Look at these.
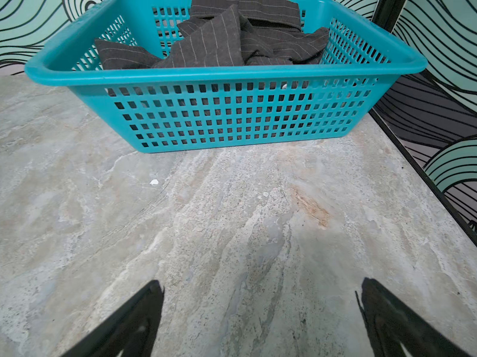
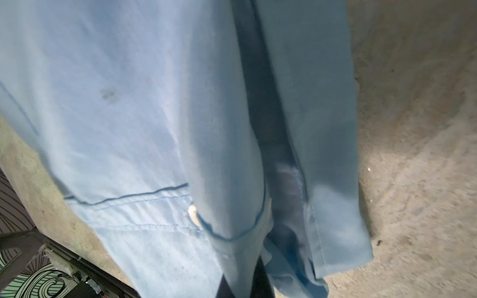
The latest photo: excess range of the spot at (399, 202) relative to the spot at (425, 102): 2.0 centimeters
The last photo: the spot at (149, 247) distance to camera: 11.9 centimeters
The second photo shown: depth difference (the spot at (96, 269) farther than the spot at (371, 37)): 34.9 centimeters
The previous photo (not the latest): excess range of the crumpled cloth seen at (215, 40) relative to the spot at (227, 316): 7.1 centimeters
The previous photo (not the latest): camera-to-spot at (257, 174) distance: 23.4 centimeters
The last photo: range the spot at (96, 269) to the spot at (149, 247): 45.2 centimeters
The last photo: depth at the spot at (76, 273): 46.5 centimeters
